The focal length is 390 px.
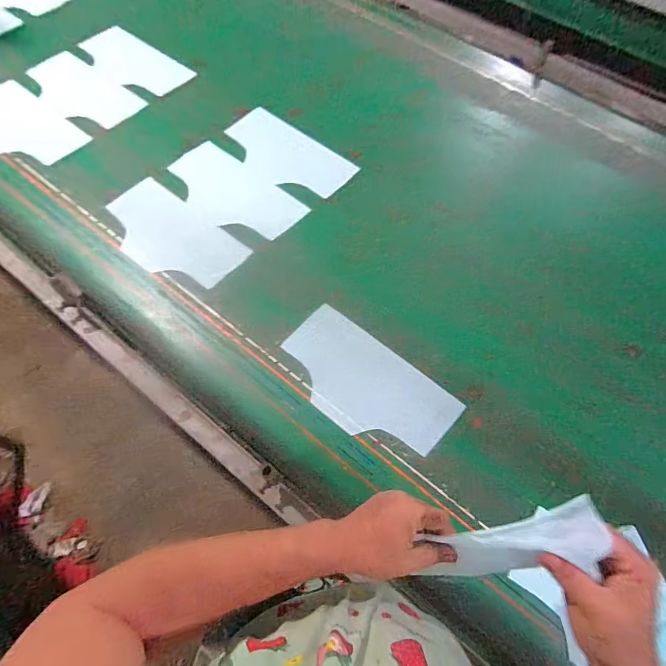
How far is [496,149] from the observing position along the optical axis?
102.9 centimetres

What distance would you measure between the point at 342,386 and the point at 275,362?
0.132 metres

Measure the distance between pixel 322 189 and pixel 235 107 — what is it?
0.380 metres

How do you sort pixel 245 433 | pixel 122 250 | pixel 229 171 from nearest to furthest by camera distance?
1. pixel 245 433
2. pixel 122 250
3. pixel 229 171

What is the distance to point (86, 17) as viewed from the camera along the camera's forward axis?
1.389 m

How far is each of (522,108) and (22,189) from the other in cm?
122.6

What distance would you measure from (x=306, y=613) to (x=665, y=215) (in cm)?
104.9

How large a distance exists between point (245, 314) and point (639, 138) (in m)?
1.099

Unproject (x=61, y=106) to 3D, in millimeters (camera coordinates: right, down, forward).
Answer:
(-665, -546, 1141)

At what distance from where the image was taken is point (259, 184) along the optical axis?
97.2 cm

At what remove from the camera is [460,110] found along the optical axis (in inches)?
44.53

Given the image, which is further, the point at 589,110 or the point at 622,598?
the point at 589,110

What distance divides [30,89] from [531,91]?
1318 mm

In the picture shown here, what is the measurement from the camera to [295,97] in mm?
1165

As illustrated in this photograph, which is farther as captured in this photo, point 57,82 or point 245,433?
point 57,82

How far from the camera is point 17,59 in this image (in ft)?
4.155

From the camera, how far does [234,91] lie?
1163 mm

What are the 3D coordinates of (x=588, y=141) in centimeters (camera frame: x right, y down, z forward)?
(67.4, -48.9, 104.5)

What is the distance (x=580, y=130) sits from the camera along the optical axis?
104.0 cm

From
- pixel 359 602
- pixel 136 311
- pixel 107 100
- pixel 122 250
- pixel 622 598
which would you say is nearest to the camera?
pixel 622 598

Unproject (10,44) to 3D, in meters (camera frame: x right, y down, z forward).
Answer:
(-0.878, -0.778, 1.306)

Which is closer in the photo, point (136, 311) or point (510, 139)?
point (136, 311)

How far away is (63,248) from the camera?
902mm
